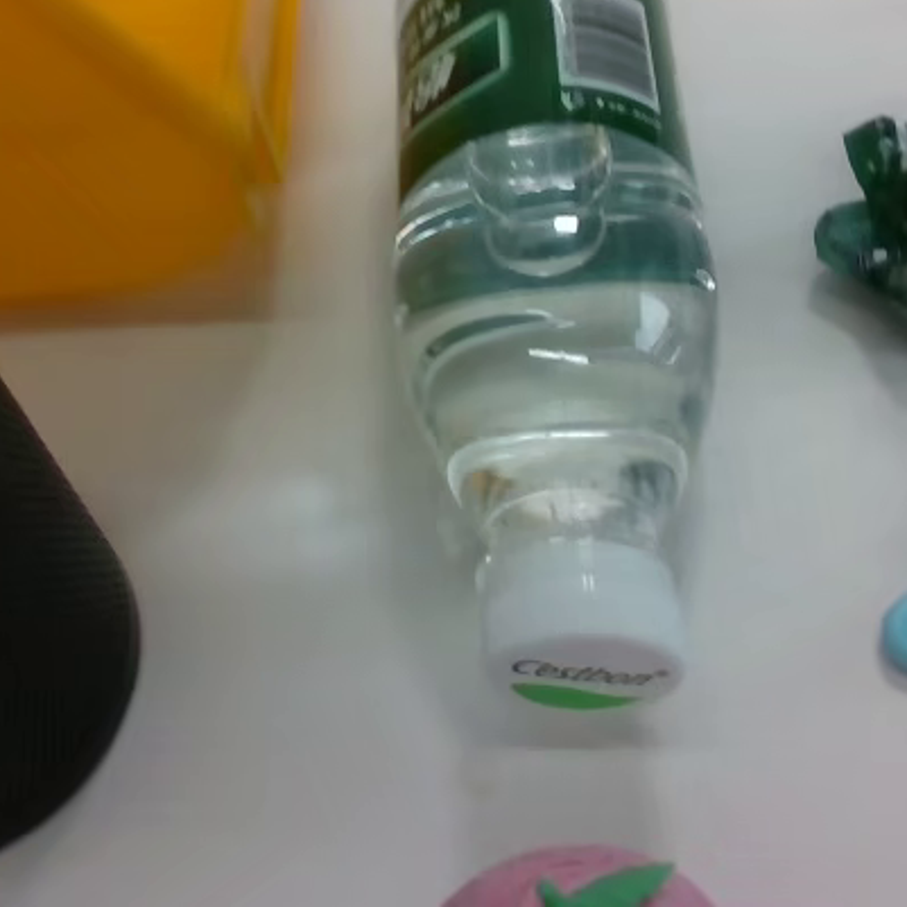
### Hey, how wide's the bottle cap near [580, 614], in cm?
3.1 cm

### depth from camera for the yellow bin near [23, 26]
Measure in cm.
25.6 cm

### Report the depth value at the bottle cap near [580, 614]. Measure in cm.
21.5 cm

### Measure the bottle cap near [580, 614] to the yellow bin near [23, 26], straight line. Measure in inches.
5.7 in

